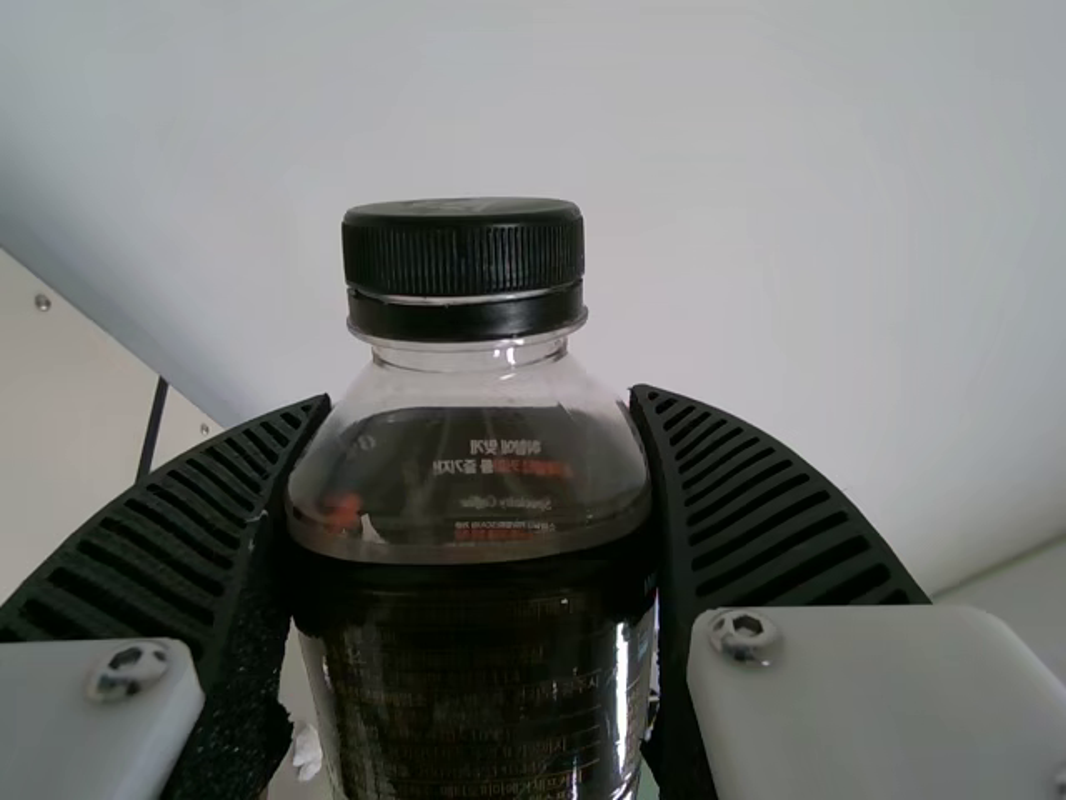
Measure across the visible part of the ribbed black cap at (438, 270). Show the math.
True span ~ 3.6 cm
Edge pixels: (347, 274), (581, 265)
Apparent span = sqrt((581 - 347)**2 + (274 - 265)**2) = 234 px
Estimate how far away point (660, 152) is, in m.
0.559
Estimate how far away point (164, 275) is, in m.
0.606
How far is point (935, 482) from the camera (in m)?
1.014
